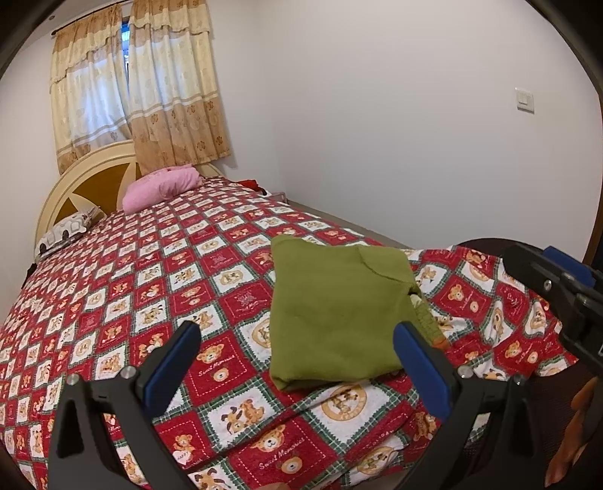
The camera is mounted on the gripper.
Operator: How far away from the viewer does the spot at pixel (279, 276) sit?
[A] 0.319 metres
[B] 0.551 metres
[C] 0.107 metres
[D] 0.185 metres
Robot: A
Operator: How far does the spot at pixel (269, 454) lie from the point of view of this shot?
[A] 0.513 metres
[B] 0.897 metres
[C] 0.293 metres
[D] 0.167 metres
Robot: D
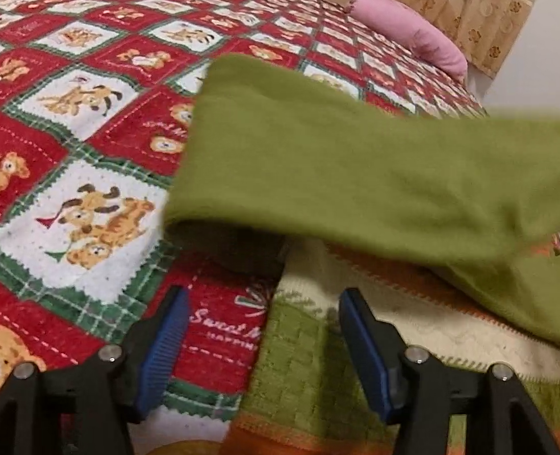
Operator: How far away from the viewer does the spot at pixel (249, 279) sit?
[A] 0.131 metres
[B] 0.214 metres
Robot: A
Operator: How far does the spot at pixel (119, 2) lie from the point of view of this shot?
[A] 0.685 metres
[B] 0.325 metres
[C] 0.995 metres
[D] 0.472 metres
Robot: B
